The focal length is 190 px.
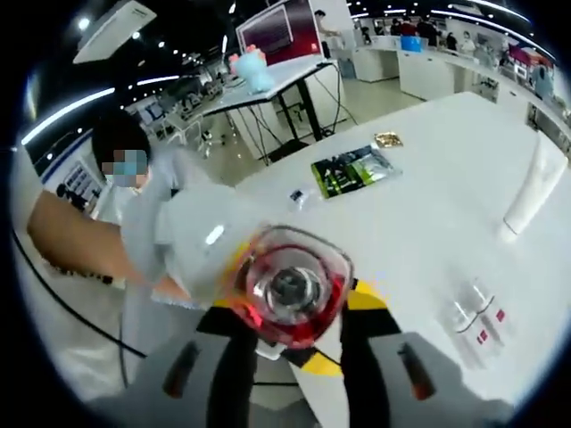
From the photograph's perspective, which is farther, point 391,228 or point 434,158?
point 434,158

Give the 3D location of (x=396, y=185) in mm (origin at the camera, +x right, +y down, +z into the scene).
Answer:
(173, -41, 296)

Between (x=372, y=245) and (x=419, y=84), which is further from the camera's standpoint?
(x=419, y=84)

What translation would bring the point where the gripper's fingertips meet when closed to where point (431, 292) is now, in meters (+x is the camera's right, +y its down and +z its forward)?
(0.157, 0.050, 0.047)

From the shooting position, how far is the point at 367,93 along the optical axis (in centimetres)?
242.4

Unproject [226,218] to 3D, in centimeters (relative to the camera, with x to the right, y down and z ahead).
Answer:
(-3.2, 0.4, 8.0)

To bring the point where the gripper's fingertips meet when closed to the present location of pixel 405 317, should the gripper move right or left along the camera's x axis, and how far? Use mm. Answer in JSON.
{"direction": "right", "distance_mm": 118}

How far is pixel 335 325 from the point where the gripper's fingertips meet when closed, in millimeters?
114

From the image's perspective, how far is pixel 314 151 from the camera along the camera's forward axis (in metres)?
0.43

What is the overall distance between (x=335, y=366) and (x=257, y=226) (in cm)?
12.9

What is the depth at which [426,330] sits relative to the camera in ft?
0.48

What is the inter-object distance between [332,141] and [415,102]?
2556 millimetres

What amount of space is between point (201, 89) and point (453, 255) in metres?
5.69

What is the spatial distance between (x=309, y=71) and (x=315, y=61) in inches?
2.35

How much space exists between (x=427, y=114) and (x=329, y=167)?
0.39 metres

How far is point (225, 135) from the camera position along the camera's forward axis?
279.7 cm

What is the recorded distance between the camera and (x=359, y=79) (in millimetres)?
2975

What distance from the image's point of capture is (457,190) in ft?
0.81

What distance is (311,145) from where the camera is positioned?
0.45 m

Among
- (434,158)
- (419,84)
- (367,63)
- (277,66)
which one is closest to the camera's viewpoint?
(434,158)

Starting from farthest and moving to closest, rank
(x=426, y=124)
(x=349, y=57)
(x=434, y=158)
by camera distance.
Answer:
(x=349, y=57), (x=426, y=124), (x=434, y=158)

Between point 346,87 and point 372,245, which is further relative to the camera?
point 346,87

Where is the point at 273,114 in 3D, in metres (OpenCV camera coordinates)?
(-0.232, -0.894, 1.600)

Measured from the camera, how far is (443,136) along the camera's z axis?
338 millimetres

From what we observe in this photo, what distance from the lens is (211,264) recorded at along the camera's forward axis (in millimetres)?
72

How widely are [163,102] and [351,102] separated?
15.891 ft

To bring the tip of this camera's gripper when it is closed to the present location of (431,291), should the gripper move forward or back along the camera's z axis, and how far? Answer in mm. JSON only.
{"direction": "forward", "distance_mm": 48}
